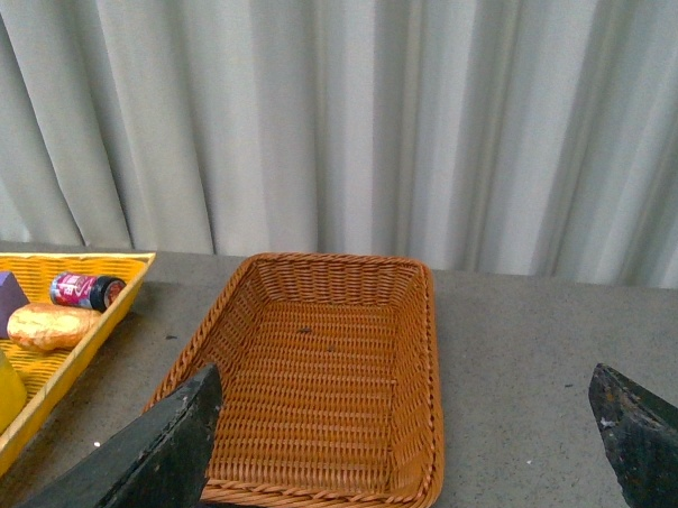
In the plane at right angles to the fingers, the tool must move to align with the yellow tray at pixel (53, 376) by 11.7 inches left and 8.7 inches down.
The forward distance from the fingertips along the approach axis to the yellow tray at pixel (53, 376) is 9.2 inches.
